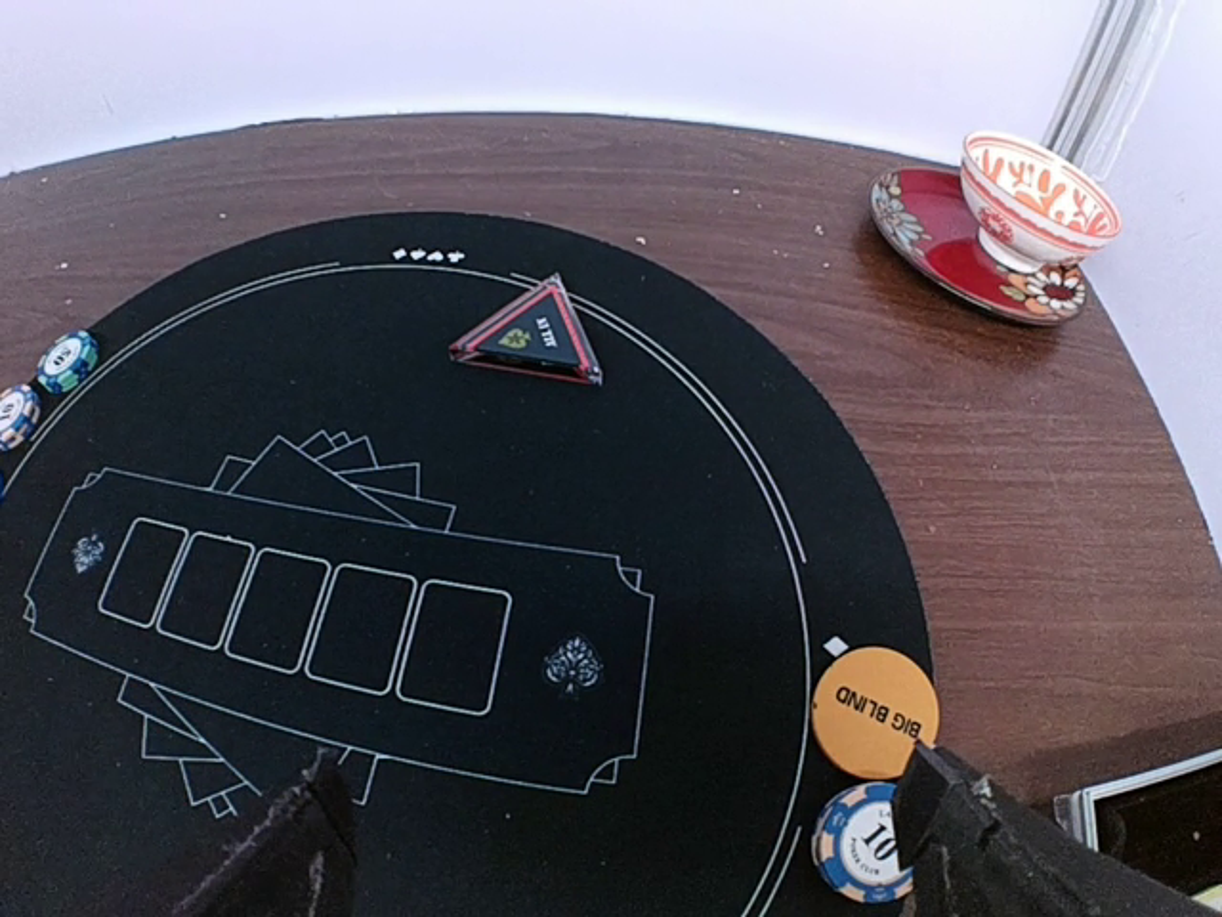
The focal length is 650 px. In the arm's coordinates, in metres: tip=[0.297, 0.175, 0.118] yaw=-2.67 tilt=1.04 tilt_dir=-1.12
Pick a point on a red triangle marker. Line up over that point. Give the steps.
Red triangle marker: at (537, 335)
Spot straight below the gripper: (619, 831)
Gap right in the image ≈ -0.036 m
Gap up in the image ≈ 0.204 m
Image right, in the arm's axes = (cos(yaw), sin(yaw)) = (cos(-2.67), sin(-2.67)) = (-0.891, -0.454)
Image up, in the arm's axes = (-sin(yaw), cos(yaw)) = (0.454, -0.891)
Move = gap right * image right + gap up * image up = -0.036 * (-0.891, -0.454) + 0.204 * (0.454, -0.891) = (0.125, -0.165) m
Target = tip + move = (0.297, 0.175) + (0.125, -0.165) = (0.422, 0.010) m
Distance to move = sqrt(0.125^2 + (-0.165)^2) = 0.207 m
Lined up to begin with (within 0.02 m)? 0.207 >= 0.02, so no
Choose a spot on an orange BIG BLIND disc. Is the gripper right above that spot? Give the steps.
Orange BIG BLIND disc: at (875, 702)
Spot straight below the gripper: (619, 831)
Gap right in the image ≈ 0.089 m
Gap up in the image ≈ 0.039 m
Image right, in the arm's axes = (cos(yaw), sin(yaw)) = (cos(-2.67), sin(-2.67)) = (-0.891, -0.454)
Image up, in the arm's axes = (-sin(yaw), cos(yaw)) = (0.454, -0.891)
Move = gap right * image right + gap up * image up = 0.089 * (-0.891, -0.454) + 0.039 * (0.454, -0.891) = (-0.062, -0.075) m
Target = tip + move = (0.297, 0.175) + (-0.062, -0.075) = (0.235, 0.100) m
Distance to move = sqrt((-0.062)^2 + (-0.075)^2) = 0.097 m
Lined up (within 0.02 m)? 0.097 >= 0.02, so no
